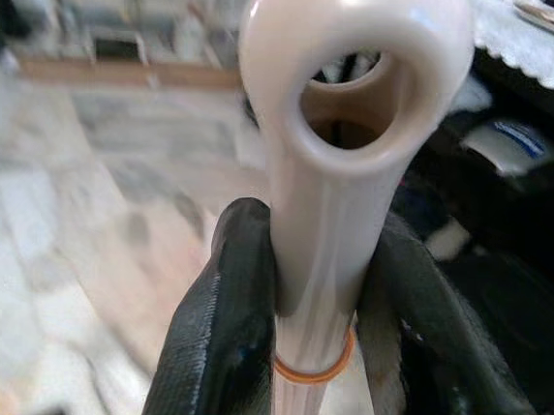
The z-distance from the camera to the spot at pixel (16, 343) is 85.6 centimeters.
Depth-wise, of the spot at pixel (340, 100) and the spot at pixel (2, 286), the nearer is the spot at pixel (340, 100).
Comparing the spot at pixel (69, 317) and the spot at pixel (336, 126), the more distant object is the spot at pixel (69, 317).
The distance from the spot at pixel (2, 286) to the spot at pixel (340, 100) is 109.4 centimeters.
Measured from the camera, the spot at pixel (120, 333) is 91.3 centimeters away.
In this image, the depth of the spot at pixel (474, 148) is roughly 99.6 centimeters.
